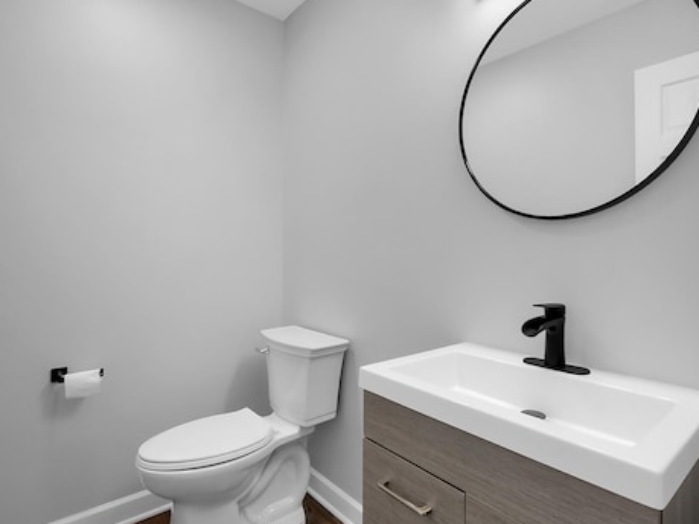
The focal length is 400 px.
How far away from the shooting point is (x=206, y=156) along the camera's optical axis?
2056 millimetres

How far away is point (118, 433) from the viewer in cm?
182

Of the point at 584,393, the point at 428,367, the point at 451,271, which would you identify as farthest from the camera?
the point at 451,271

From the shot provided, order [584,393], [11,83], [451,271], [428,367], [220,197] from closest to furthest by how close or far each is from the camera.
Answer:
[584,393] → [428,367] → [451,271] → [11,83] → [220,197]

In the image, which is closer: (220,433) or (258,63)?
(220,433)

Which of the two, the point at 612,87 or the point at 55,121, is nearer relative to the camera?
the point at 612,87

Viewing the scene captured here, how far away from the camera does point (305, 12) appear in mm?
2133

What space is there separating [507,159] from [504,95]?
0.20 metres

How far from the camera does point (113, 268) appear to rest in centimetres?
182

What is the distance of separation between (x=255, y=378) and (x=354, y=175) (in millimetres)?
1233

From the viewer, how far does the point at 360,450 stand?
1738 millimetres

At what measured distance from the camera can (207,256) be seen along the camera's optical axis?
6.77ft

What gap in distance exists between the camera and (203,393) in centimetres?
204

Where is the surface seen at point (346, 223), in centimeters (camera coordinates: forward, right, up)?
(183, -1, 18)

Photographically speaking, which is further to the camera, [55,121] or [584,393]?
[55,121]

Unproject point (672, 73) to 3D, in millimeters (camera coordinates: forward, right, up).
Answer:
(884, 738, 428)

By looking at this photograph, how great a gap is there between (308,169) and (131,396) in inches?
53.5

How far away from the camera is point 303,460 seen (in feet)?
6.13

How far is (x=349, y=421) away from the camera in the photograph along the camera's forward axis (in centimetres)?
181

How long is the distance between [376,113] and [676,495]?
1516 millimetres

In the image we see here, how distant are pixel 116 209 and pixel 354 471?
158 centimetres

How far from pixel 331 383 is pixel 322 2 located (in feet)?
6.04

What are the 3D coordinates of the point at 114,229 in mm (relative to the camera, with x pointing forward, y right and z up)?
(1823, -1032, 142)
